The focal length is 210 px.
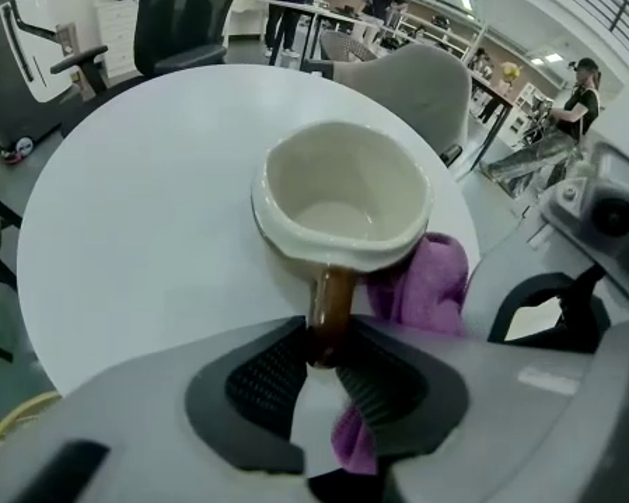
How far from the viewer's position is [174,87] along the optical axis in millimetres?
210

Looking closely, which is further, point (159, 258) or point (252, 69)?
point (252, 69)

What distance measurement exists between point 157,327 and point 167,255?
5.0 cm

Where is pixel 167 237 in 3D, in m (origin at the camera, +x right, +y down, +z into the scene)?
(-0.112, -0.007, 0.142)

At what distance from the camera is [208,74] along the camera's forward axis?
0.789 ft

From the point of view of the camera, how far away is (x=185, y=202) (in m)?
0.157

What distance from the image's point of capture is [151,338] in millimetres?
113

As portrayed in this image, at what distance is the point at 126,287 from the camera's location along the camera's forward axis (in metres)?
0.118

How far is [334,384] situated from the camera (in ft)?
0.429

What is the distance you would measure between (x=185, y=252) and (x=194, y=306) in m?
0.040

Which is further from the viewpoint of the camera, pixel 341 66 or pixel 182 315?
pixel 341 66

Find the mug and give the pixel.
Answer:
(343,198)

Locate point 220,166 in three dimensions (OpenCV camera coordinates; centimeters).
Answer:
(-9.1, -8.0, 18.1)

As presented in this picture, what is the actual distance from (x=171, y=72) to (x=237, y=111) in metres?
0.334

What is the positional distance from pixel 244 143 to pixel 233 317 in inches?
6.84

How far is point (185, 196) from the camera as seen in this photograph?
0.521 ft

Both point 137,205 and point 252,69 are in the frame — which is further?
point 252,69

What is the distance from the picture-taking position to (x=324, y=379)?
0.428 feet
